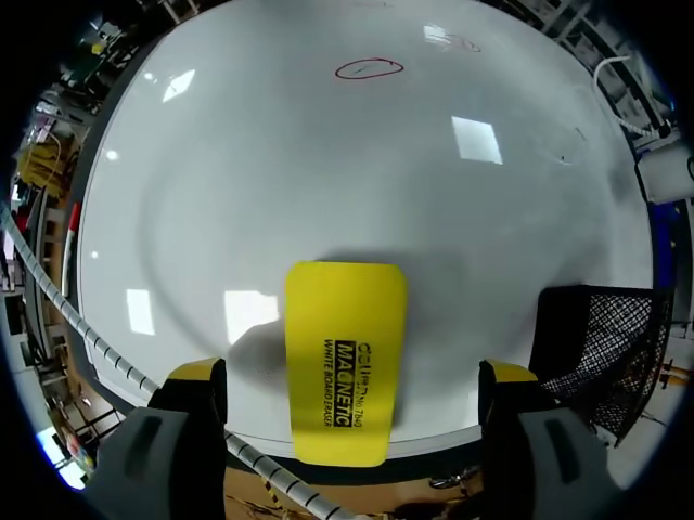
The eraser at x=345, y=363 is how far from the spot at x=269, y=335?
51 millimeters

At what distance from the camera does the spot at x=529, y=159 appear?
119 millimeters

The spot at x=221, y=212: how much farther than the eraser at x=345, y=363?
29 millimeters

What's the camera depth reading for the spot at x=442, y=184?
118 millimeters

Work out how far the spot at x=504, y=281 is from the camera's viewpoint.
116 millimeters

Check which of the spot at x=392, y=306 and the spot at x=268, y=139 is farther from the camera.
The spot at x=268, y=139

